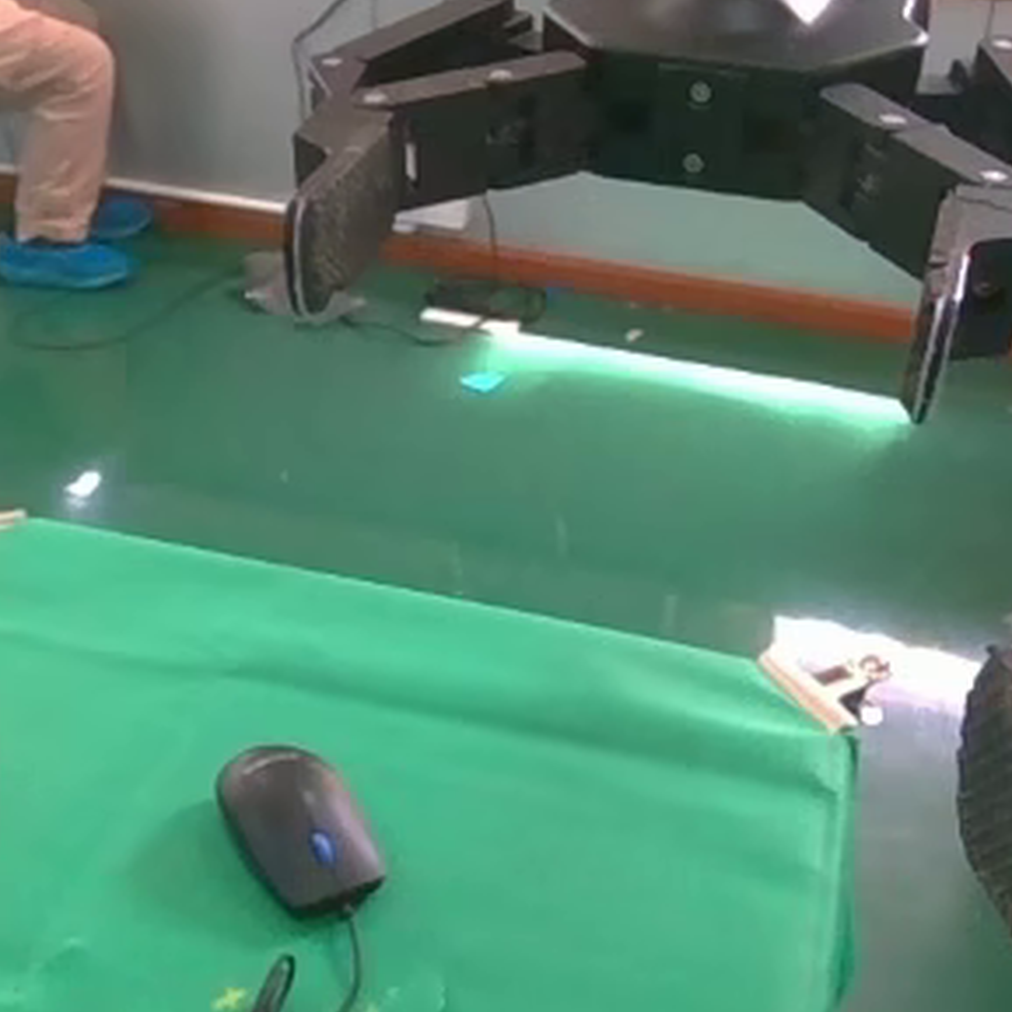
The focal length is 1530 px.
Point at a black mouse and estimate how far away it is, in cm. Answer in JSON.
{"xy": [302, 824], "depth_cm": 73.2}
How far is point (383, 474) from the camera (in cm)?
271.2
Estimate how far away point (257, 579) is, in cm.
95.6
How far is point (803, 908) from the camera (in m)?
0.733
